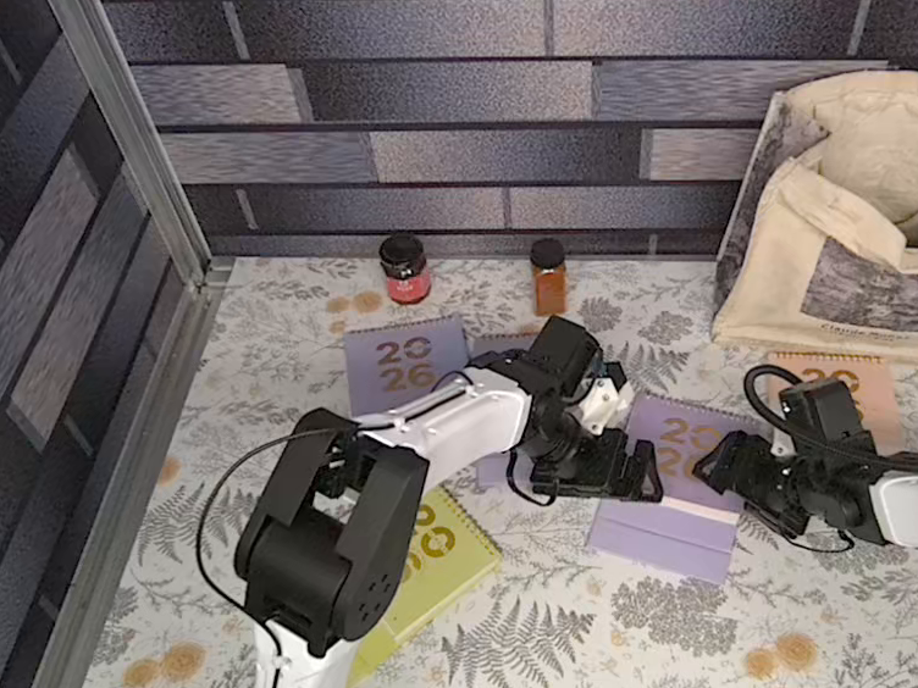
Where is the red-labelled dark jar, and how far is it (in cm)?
(405, 270), 113.0 cm
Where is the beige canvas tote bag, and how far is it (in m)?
(908, 216), 1.122 m
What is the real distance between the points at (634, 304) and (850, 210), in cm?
33.4
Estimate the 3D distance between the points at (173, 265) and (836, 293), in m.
0.900
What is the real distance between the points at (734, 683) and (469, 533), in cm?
31.3
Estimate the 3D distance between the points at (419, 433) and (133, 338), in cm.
70.0
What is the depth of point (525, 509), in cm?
99.4
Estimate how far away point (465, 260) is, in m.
1.246
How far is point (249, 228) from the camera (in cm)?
123.4
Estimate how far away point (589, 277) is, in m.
1.219
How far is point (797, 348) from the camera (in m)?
1.118
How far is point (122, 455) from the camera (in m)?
1.096
